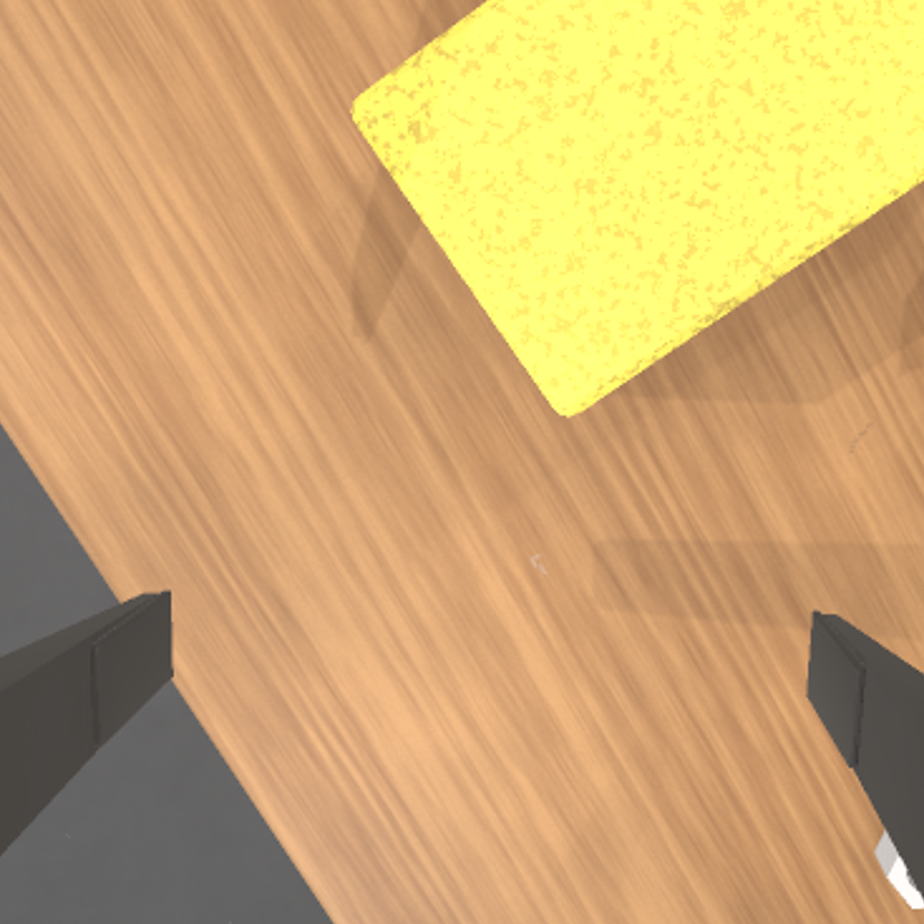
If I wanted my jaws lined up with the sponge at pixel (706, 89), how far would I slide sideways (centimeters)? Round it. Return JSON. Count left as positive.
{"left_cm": -3}
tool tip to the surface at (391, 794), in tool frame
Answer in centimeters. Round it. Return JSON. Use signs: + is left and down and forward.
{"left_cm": 3, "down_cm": 5, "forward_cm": 4}
